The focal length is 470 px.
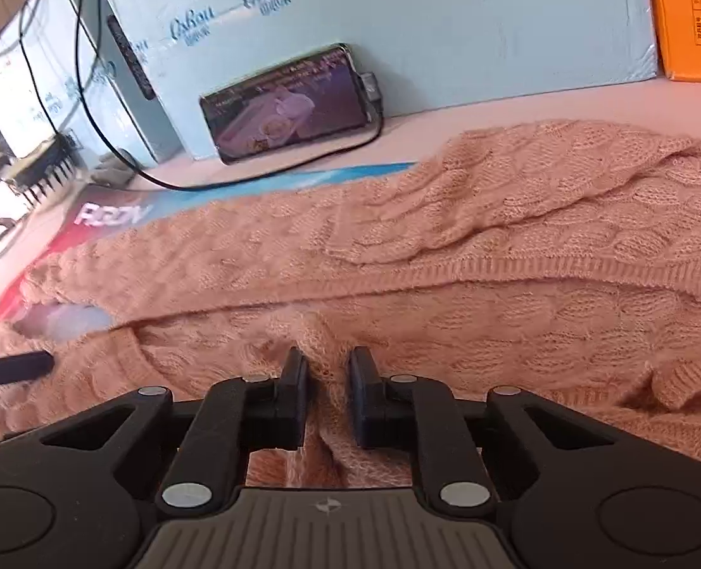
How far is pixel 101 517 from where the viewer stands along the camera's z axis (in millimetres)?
49

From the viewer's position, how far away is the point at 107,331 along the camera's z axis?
258mm

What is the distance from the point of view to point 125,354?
23.4 centimetres

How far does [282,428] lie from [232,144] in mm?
387

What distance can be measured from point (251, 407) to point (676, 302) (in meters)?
0.160

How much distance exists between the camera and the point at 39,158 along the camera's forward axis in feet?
1.819

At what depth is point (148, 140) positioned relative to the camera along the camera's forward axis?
510 millimetres

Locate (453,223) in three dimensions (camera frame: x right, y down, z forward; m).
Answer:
(0.051, -0.029, 0.226)

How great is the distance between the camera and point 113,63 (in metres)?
0.450

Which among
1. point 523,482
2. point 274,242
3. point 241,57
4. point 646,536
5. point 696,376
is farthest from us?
point 241,57

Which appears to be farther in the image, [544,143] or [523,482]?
[544,143]

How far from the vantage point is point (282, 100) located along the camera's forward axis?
1.277ft

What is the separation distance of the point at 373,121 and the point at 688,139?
0.857 feet

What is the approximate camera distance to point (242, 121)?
0.413 meters

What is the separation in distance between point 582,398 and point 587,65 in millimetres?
284

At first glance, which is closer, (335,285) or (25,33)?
(335,285)

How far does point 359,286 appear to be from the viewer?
225mm

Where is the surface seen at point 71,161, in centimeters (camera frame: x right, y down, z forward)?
(-42.8, -18.4, 62.0)

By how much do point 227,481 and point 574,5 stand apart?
1.211 feet

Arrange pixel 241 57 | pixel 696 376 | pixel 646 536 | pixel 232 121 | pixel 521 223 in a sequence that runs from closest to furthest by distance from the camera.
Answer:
pixel 646 536 → pixel 696 376 → pixel 521 223 → pixel 241 57 → pixel 232 121

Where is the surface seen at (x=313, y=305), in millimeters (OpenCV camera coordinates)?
(-18, 10, 230)

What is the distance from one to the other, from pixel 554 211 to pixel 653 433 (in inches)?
4.82

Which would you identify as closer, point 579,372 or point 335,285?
point 579,372
